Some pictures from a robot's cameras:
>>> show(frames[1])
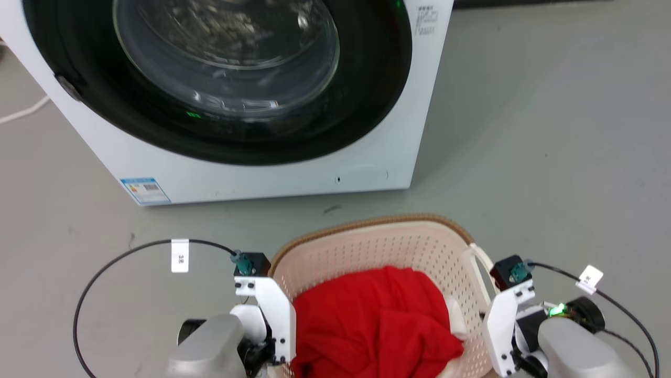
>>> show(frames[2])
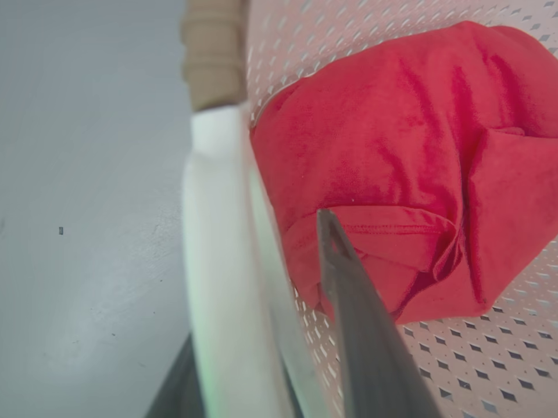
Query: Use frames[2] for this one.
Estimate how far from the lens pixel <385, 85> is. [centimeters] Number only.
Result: 17.9
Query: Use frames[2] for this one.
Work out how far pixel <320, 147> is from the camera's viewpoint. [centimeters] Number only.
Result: 17.8
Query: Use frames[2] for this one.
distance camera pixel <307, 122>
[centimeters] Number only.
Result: 18.3
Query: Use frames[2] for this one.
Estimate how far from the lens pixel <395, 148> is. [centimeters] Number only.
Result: 17.4
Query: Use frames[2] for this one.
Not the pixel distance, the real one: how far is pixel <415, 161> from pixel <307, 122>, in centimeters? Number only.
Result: 7.3
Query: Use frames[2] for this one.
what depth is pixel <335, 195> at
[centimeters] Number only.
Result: 17.5
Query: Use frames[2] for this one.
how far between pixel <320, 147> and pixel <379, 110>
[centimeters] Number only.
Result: 4.6
